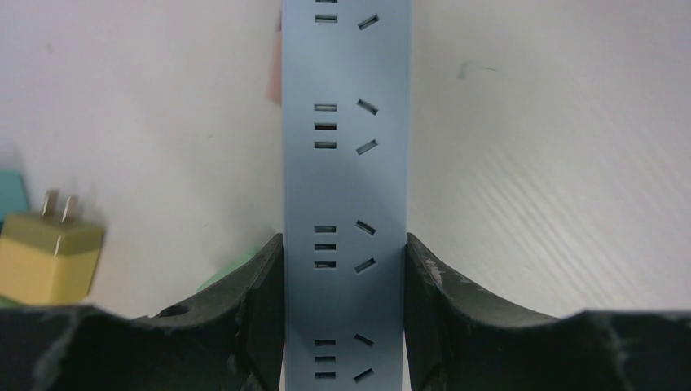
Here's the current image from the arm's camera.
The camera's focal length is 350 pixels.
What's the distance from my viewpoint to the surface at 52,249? 17.7 centimeters.
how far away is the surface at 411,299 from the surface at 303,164 5.7 centimeters.
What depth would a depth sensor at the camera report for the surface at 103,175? 20.3 centimeters.
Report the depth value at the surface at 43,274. 17.8 centimeters.
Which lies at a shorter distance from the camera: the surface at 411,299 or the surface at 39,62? The surface at 411,299.
